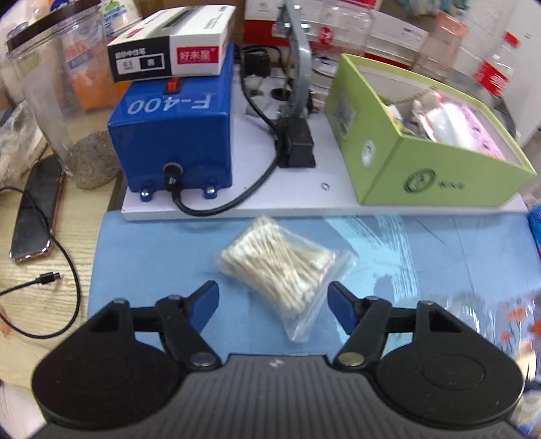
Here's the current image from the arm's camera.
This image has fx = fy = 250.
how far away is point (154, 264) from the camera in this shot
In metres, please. 0.193 metres
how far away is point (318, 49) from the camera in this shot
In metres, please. 0.248 metres
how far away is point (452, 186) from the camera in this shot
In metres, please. 0.219 metres
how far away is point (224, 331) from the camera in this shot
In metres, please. 0.176 metres
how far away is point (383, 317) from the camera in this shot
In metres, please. 0.082 metres
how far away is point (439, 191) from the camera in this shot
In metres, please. 0.225 metres
